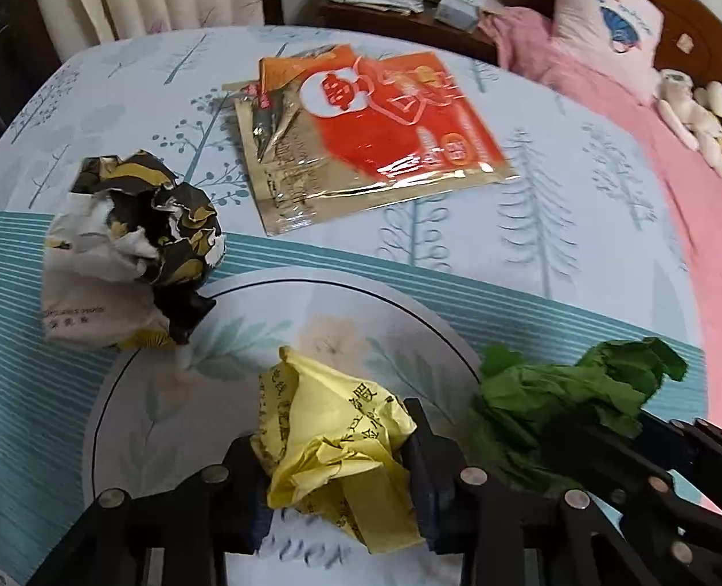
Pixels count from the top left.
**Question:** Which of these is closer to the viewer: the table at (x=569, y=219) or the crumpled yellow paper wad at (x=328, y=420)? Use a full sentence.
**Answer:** Between the table at (x=569, y=219) and the crumpled yellow paper wad at (x=328, y=420), the one closer to the camera is the crumpled yellow paper wad.

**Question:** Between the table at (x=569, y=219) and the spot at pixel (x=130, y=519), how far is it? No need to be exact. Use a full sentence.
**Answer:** The vector from the spot at pixel (x=130, y=519) to the table at (x=569, y=219) has a length of 262mm.

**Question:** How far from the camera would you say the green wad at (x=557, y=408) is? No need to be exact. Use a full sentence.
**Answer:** The range from the camera to the green wad at (x=557, y=408) is 104mm.

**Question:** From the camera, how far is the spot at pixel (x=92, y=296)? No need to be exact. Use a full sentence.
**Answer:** The depth of the spot at pixel (x=92, y=296) is 102mm.

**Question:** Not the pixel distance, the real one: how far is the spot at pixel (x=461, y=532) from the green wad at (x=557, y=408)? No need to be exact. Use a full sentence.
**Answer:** The spot at pixel (x=461, y=532) and the green wad at (x=557, y=408) sit about 64mm from each other.

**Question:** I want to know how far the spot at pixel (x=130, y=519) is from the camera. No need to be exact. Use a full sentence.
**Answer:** The z-distance from the camera to the spot at pixel (x=130, y=519) is 53mm.

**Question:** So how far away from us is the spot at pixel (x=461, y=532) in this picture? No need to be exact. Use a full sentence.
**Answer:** The spot at pixel (x=461, y=532) lies at roughly 61mm from the camera.

